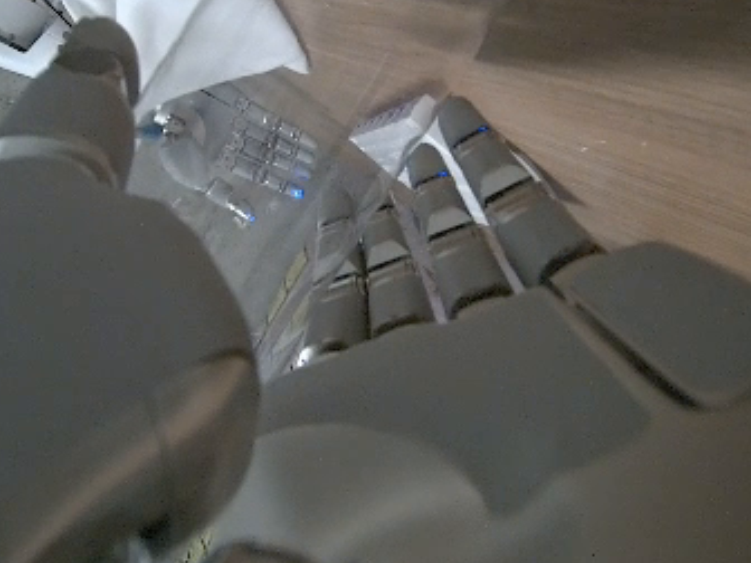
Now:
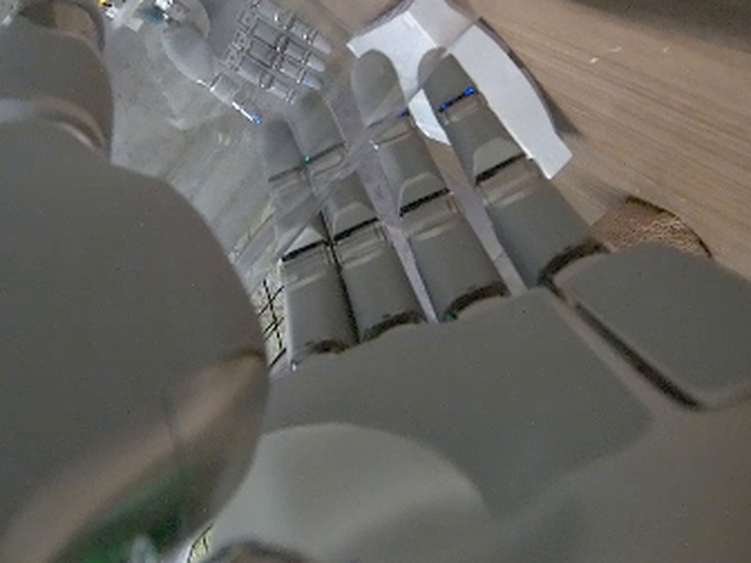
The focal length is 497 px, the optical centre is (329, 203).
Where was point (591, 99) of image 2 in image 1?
[586, 177]
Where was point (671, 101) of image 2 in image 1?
[658, 179]
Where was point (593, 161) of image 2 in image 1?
[597, 223]
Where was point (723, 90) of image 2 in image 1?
[699, 172]
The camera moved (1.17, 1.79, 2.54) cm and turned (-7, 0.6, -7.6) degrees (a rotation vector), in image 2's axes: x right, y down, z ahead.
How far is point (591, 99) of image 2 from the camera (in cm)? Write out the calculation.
Match in image 1: (586, 177)
Lens distortion: small, but non-square pixels can throw off triangulation
Depth by eye ~ 22.8 cm
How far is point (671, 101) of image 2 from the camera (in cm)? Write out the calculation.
Match in image 1: (658, 179)
Lens distortion: small, but non-square pixels can throw off triangulation
Depth by eye ~ 18.1 cm
